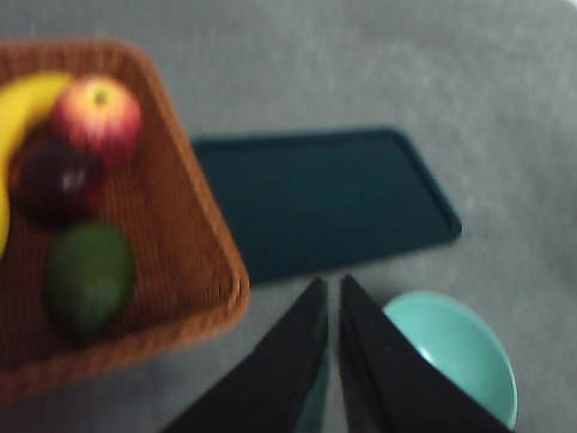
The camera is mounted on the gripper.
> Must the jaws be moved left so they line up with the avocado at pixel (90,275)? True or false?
True
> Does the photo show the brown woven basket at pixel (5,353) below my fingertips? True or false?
True
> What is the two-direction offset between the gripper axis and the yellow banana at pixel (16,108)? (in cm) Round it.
Left: 25 centimeters, down: 4 centimeters
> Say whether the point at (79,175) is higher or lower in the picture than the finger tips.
Higher
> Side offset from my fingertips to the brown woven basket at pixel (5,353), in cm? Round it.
Left: 21 centimeters
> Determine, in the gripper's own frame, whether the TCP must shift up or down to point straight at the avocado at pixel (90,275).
Down
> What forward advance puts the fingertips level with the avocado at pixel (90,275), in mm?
~194 millimeters
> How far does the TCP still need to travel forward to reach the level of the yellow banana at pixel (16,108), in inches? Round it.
~12 inches
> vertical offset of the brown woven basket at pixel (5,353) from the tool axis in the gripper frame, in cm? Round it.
Down: 17 centimeters
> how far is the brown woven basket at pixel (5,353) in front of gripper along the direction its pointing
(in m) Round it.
~0.18 meters
